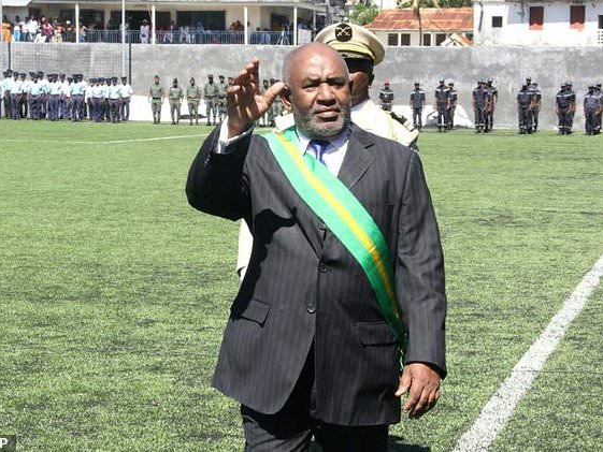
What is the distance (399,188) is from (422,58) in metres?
44.4

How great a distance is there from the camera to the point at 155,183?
20.8 meters

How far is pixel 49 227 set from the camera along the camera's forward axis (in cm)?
1476

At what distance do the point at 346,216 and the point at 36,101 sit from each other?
4645 cm

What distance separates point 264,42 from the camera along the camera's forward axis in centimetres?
6047

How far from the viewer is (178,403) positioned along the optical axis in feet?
22.5

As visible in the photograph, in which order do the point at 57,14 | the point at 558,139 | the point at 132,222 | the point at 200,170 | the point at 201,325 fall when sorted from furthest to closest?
the point at 57,14, the point at 558,139, the point at 132,222, the point at 201,325, the point at 200,170

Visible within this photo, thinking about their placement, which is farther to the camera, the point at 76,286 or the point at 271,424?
the point at 76,286

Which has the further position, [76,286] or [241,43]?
[241,43]

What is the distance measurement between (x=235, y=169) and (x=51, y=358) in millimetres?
4226

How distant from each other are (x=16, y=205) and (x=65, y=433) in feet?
36.3

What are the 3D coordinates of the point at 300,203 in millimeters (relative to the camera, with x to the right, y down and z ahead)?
(-3, -67, 4008)

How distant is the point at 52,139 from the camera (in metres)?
34.0

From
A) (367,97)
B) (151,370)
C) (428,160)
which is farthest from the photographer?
(428,160)

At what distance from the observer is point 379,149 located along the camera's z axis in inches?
160

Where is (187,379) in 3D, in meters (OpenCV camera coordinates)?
(-0.63, 0.85, 7.43)

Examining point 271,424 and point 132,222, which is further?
point 132,222

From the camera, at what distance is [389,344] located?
4.06 m

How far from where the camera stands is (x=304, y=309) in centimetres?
396

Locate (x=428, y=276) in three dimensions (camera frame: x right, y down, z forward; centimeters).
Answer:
(37, 15, 397)

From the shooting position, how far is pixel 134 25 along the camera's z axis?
78520mm

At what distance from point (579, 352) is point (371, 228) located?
14.8 feet

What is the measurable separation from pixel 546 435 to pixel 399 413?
7.92ft
